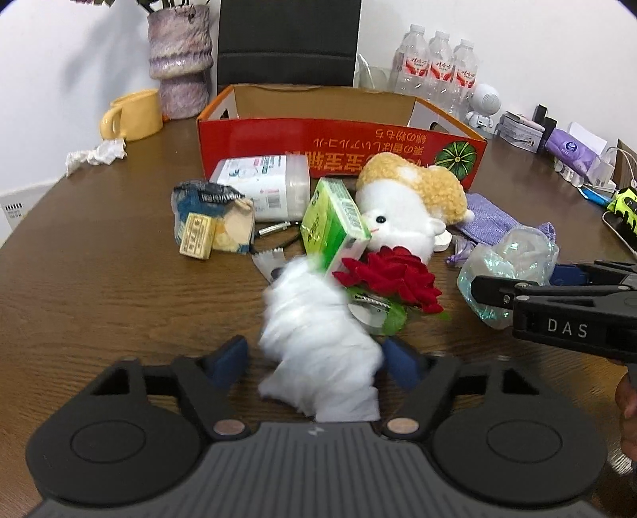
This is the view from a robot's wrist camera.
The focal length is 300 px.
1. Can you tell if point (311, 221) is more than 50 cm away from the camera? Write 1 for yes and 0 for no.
0
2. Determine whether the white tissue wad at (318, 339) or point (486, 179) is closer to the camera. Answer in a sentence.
Between point (486, 179) and the white tissue wad at (318, 339), the nearer to the camera turns out to be the white tissue wad at (318, 339).
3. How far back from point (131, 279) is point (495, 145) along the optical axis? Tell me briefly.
The extra depth of point (495, 145) over point (131, 279) is 36.1 cm.
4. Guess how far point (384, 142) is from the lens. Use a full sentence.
The distance from the camera to point (384, 142) comes out to 29.1 cm.
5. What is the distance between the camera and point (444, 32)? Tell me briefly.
The distance from the camera to point (444, 32) is 47.9 cm.
